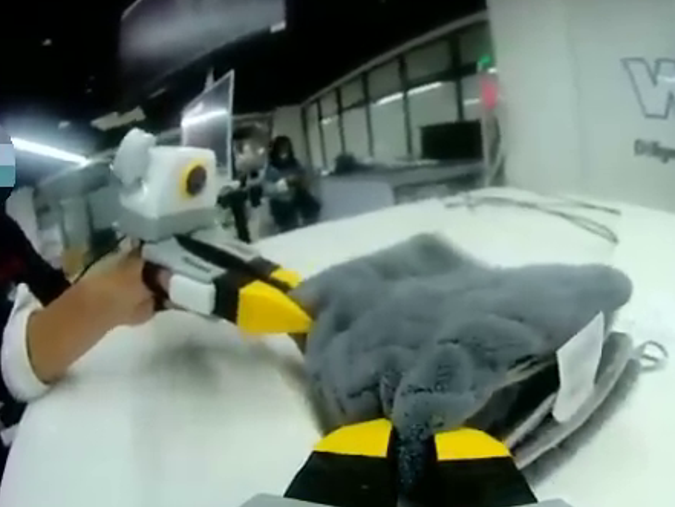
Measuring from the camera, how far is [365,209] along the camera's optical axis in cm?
244.0

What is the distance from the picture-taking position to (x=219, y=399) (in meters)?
0.220

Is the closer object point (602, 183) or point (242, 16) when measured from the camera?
point (242, 16)

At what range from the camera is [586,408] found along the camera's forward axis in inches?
4.27

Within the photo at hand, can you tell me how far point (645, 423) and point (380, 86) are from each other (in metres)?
4.868

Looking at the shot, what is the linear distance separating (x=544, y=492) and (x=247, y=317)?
7.72 inches

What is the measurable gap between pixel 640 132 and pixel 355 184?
216.5 cm

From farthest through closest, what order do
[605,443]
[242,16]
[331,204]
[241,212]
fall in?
1. [331,204]
2. [241,212]
3. [242,16]
4. [605,443]

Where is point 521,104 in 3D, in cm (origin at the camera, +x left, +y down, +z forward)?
(-143.6, -126.2, 215.9)

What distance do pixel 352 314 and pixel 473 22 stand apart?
3.776 metres

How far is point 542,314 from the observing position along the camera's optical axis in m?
0.107

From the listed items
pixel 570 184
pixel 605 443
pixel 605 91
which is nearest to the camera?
pixel 605 443

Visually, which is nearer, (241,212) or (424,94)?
(241,212)

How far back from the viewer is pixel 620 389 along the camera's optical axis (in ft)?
0.431

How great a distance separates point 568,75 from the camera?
170.7 cm

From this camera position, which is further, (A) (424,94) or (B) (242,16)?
(A) (424,94)

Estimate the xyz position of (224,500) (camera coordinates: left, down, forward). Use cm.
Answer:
(7.0, 12.9, 13.2)

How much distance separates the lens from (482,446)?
0.076 metres

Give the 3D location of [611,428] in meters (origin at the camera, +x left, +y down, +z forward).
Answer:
(-0.145, 0.096, 0.110)

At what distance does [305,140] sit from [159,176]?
5843 mm

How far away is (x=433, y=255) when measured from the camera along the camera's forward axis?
24.1cm

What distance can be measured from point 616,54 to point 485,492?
2672mm

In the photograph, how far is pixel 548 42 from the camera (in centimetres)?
173.5
